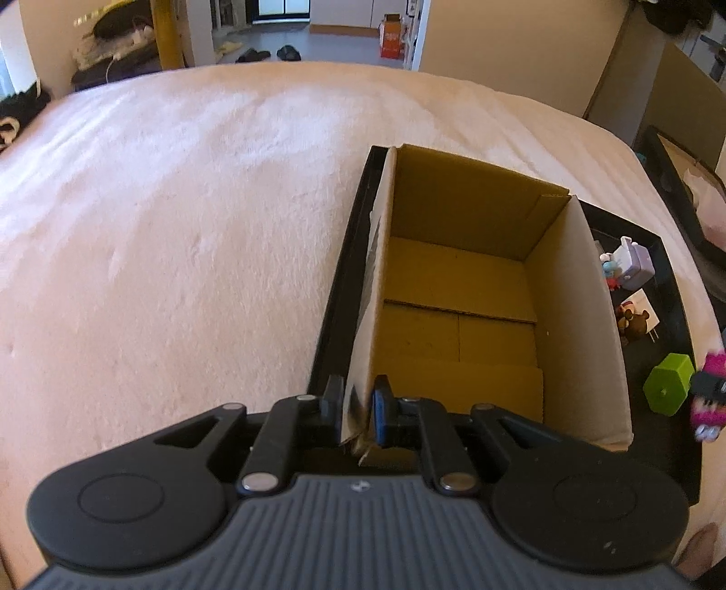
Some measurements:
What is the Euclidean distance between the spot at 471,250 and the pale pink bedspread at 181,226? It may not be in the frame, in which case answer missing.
~11 inches
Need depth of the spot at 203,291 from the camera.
~11 inches
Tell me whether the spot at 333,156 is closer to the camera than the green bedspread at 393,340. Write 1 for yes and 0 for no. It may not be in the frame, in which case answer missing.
missing
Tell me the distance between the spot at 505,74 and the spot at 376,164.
~59 inches
